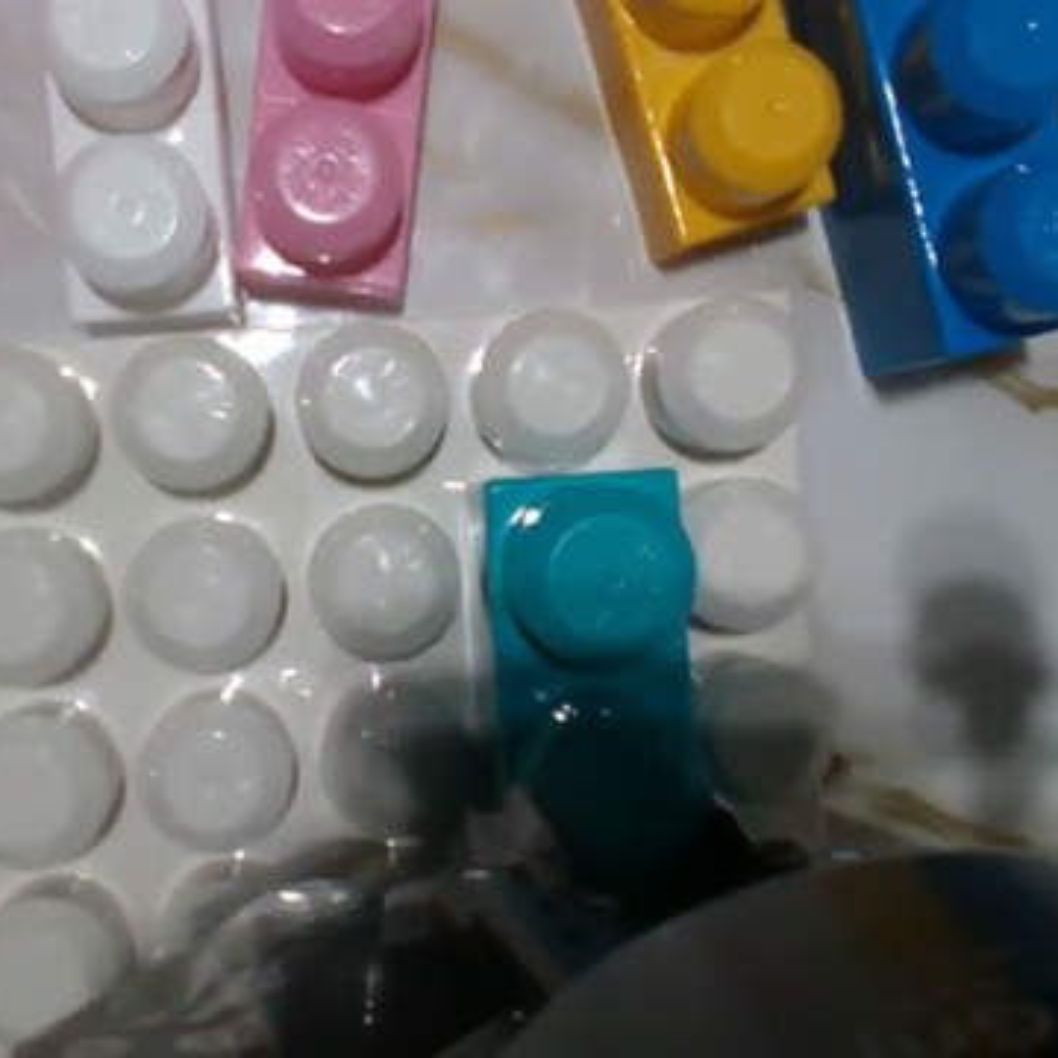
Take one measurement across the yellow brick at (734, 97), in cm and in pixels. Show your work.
Actual span: about 4.3 cm
Opposite edges: (614, 134), (825, 70)
Span in pixels = sqrt((825 - 614)^2 + (134 - 70)^2) = 220 px
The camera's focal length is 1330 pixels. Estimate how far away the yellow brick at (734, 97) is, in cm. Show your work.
Depth = focal length * actual span / span in pixels = 1330 * 4.3 / 220 = 26.0 cm
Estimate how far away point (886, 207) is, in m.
0.239
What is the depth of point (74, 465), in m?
0.233
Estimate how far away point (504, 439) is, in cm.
23.0
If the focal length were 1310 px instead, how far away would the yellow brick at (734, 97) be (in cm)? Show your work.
Depth = focal length * actual span / span in pixels = 1310 * 4.3 / 220 = 25.6 cm
